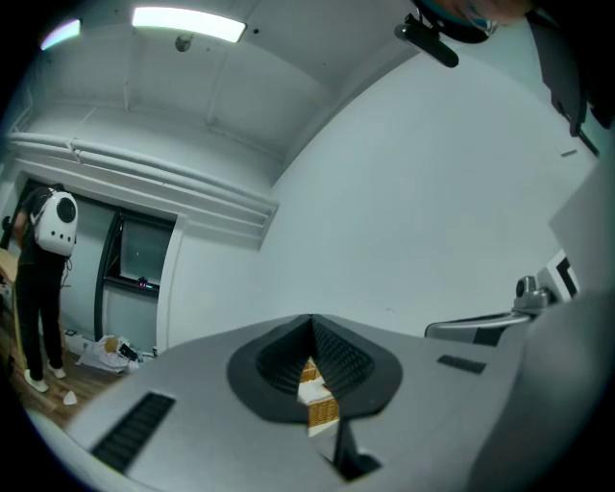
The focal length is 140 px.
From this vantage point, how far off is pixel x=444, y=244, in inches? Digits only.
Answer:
14.0
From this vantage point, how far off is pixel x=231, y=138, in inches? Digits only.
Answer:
65.0
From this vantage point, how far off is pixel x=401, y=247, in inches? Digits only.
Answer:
18.7
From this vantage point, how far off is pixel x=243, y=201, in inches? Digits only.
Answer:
54.8
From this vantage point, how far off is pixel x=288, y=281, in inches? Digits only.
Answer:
40.6
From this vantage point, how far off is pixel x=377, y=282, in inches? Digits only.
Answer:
20.5
